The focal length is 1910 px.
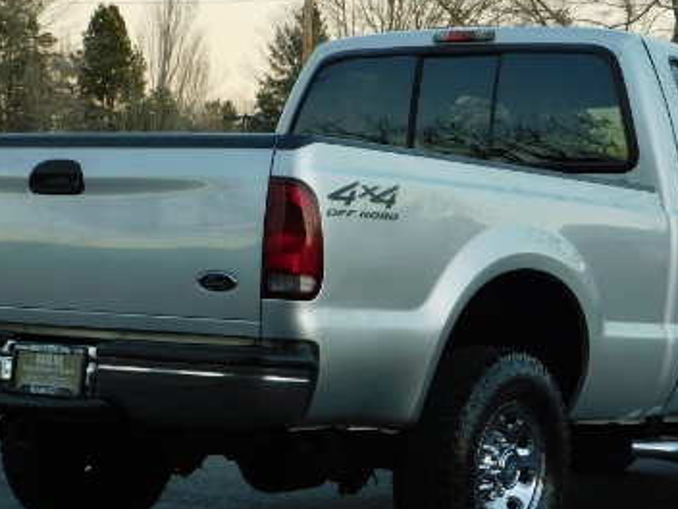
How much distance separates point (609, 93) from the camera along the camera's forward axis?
7.71m

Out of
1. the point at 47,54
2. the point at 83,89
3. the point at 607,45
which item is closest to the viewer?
the point at 607,45

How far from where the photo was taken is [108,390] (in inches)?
239

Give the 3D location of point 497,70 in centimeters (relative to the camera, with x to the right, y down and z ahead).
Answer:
(66, -76, 791)

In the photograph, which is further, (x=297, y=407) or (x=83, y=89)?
(x=83, y=89)

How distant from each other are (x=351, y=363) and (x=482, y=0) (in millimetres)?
19800

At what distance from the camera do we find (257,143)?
5.96 metres

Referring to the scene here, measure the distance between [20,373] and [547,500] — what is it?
1.96 metres

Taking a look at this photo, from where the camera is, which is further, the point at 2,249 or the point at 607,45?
the point at 607,45

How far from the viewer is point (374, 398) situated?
6.22m

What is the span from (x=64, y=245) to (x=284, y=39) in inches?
2525

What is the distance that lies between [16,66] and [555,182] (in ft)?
141

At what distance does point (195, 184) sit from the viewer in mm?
6049

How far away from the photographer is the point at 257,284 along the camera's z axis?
5.94 meters

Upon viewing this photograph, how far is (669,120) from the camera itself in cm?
776

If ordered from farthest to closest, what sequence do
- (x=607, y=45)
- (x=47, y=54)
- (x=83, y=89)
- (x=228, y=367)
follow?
(x=83, y=89), (x=47, y=54), (x=607, y=45), (x=228, y=367)

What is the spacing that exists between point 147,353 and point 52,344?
447 millimetres

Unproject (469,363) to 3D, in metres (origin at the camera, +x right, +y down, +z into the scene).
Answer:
(0.45, 0.38, 6.59)

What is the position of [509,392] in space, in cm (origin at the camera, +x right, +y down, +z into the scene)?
(60, 48, 670)

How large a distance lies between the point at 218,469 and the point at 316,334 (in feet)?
13.9

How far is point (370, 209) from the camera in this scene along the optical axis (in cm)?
609

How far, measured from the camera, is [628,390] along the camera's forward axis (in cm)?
742
